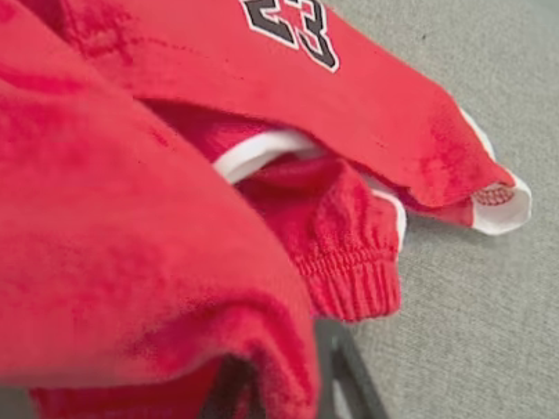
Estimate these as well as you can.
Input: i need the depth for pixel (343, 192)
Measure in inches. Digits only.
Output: 6.9
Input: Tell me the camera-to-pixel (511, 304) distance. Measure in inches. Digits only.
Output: 9.0
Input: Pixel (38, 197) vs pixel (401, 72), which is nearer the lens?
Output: pixel (38, 197)
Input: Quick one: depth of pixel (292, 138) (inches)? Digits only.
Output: 6.5
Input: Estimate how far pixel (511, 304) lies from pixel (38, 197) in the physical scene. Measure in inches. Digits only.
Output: 6.9
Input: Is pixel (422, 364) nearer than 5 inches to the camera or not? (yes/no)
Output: no
